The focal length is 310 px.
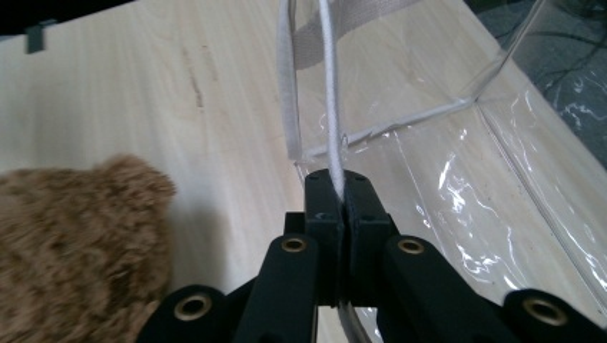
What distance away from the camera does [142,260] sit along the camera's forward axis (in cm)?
20.8

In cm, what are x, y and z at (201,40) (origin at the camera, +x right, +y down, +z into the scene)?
(-12.5, -16.0, 37.9)

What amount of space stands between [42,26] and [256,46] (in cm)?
29.2

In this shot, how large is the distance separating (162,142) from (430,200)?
27.5 cm

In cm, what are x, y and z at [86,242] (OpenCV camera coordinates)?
(-13.0, 4.3, 18.5)

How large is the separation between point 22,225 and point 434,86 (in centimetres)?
35.9

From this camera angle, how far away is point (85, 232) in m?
0.187

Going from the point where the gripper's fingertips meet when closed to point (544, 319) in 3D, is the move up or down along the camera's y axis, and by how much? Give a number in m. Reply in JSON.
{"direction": "down", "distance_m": 0.018}

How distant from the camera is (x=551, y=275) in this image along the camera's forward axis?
255 millimetres

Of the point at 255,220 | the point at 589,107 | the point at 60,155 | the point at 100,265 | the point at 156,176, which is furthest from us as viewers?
the point at 589,107

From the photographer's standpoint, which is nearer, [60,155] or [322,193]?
[322,193]

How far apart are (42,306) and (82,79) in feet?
0.985

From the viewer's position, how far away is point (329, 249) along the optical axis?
76 mm

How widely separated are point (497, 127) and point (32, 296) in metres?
0.384

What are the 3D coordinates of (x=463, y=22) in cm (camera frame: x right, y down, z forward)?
(18.9, -17.7, 36.5)

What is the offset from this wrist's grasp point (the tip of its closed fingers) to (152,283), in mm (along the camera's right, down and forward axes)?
(-112, 71, 100)

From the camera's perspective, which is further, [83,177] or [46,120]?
[46,120]

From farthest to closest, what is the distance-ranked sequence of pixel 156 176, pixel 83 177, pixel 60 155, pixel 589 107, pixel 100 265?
pixel 589 107
pixel 60 155
pixel 156 176
pixel 83 177
pixel 100 265

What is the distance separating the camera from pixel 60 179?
20.1 centimetres

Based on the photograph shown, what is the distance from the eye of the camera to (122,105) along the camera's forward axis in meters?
0.350

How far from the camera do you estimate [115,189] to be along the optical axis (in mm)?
214

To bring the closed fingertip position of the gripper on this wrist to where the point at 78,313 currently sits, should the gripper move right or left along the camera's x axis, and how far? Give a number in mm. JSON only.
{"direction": "left", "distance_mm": 136}

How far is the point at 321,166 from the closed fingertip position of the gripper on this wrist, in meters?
0.192

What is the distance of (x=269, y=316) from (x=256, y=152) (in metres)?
0.273

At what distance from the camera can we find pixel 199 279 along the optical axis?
0.896 feet

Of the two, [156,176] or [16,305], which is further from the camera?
[156,176]

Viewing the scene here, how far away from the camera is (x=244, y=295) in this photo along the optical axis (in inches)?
2.42
